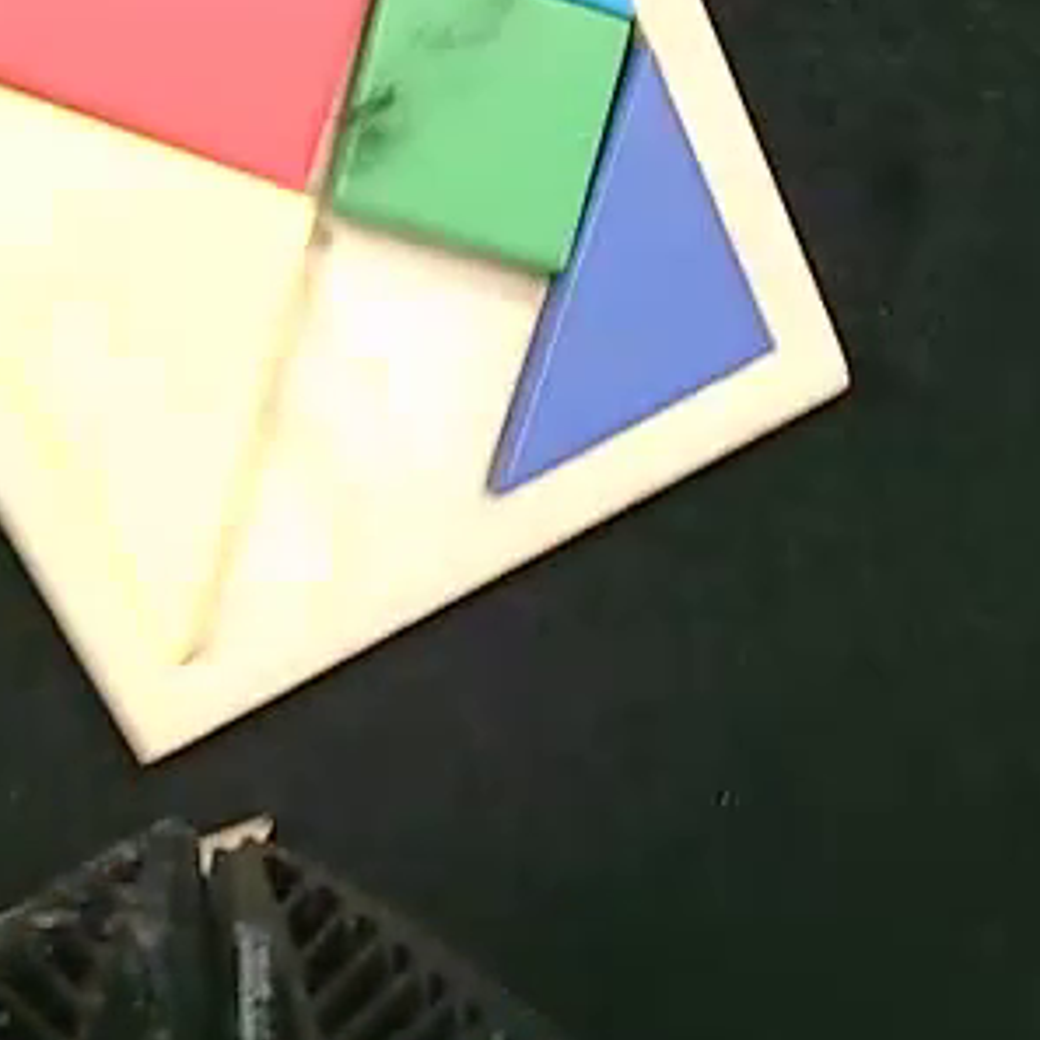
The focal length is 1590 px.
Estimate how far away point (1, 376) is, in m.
0.224
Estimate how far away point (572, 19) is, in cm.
23.2
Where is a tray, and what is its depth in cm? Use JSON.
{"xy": [754, 411], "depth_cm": 25.0}
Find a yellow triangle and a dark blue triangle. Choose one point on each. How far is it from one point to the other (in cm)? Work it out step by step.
Yellow triangle: pixel (68, 344), depth ≈ 22.6 cm
Dark blue triangle: pixel (632, 295), depth ≈ 24.2 cm
Offset in the image plane ≈ 8.4 cm
Depth offset = 24.2 − 22.6 = 1.6 cm
Straight-line distance = √(offset in the image plane² + depth offset²) = √(8.4² + 1.6²) = 8.6 cm
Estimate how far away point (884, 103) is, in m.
0.249
